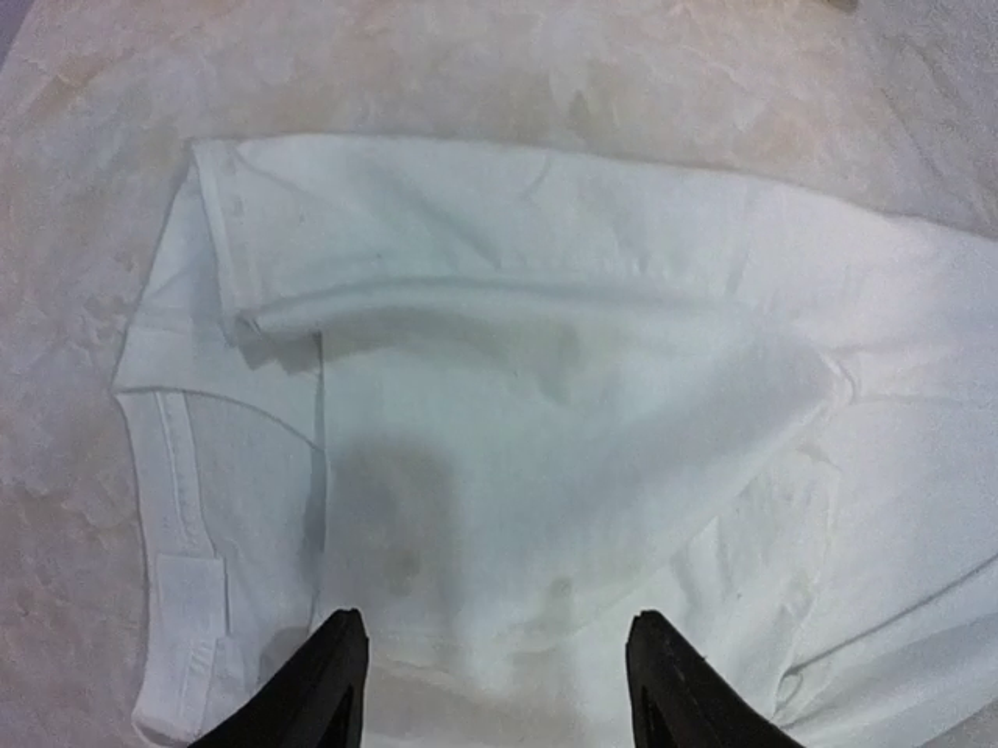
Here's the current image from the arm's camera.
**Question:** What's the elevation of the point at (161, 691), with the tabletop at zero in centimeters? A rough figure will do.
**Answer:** Approximately 0cm.

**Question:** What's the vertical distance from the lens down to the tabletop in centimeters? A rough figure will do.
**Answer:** Approximately 17cm.

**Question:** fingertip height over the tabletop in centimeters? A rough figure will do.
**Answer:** Approximately 8cm.

